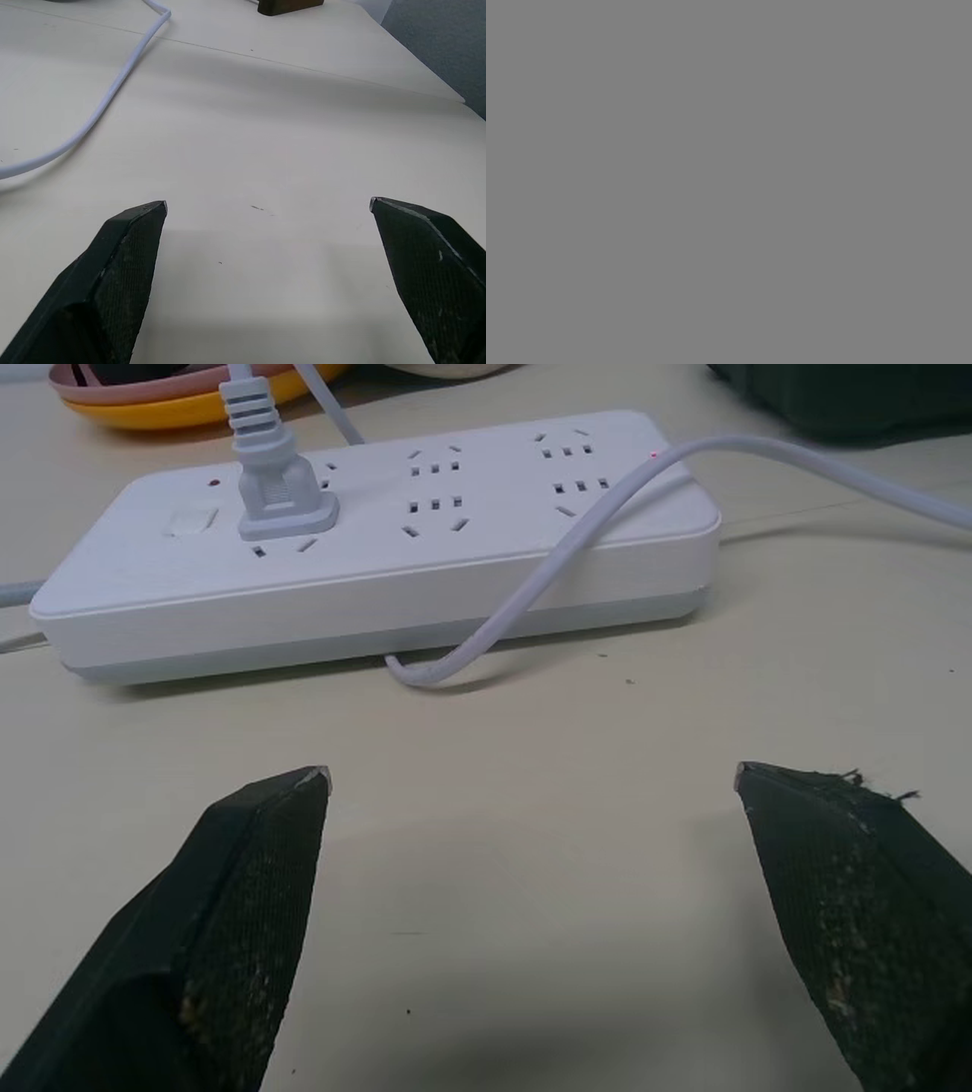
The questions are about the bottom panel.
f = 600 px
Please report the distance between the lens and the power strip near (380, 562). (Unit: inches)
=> 6.5 inches
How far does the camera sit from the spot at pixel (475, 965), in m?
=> 0.106 meters
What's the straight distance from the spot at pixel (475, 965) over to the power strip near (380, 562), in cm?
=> 11.0 centimeters
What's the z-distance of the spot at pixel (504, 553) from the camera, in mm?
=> 163 millimeters
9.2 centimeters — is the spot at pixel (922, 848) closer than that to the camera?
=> yes
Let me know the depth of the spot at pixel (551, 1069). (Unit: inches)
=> 3.8 inches
